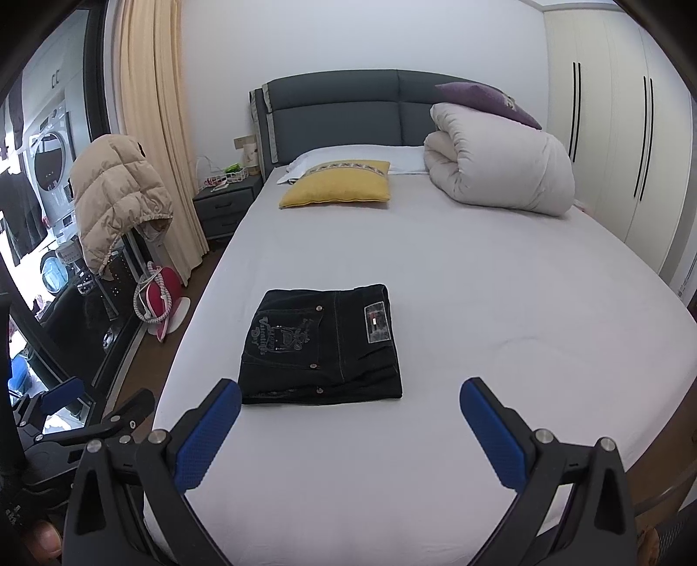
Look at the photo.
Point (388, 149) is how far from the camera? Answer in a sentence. The camera is 1.471 m from point (388, 149).
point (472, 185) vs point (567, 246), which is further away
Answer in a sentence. That would be point (472, 185).
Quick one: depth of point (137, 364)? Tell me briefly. About 1.129 m from the camera.
